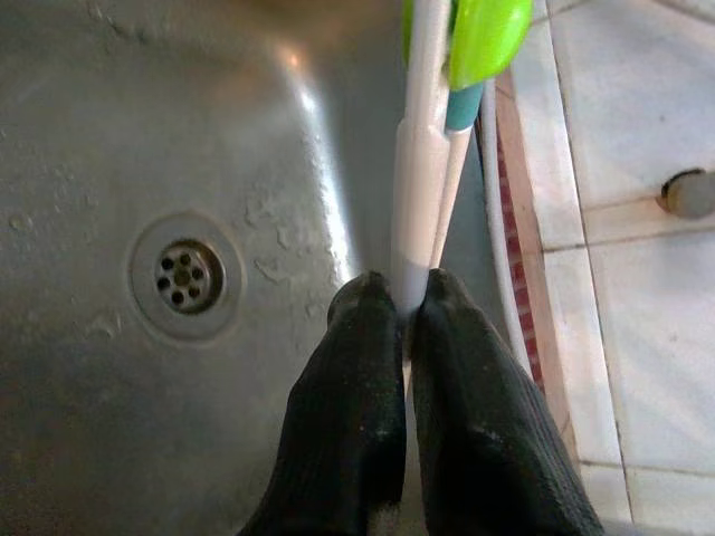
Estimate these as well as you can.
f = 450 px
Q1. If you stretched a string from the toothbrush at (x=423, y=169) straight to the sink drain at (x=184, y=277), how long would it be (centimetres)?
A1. 26.0 cm.

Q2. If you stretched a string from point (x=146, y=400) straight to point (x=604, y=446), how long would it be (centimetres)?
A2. 37.0 cm.

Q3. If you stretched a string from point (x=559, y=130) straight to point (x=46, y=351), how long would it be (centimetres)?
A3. 39.2 cm.

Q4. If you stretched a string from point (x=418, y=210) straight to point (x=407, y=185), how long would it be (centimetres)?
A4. 0.5 cm.

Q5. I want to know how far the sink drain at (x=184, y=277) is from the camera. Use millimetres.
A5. 300 mm.

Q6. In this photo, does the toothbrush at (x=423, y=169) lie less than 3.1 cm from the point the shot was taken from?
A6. No.

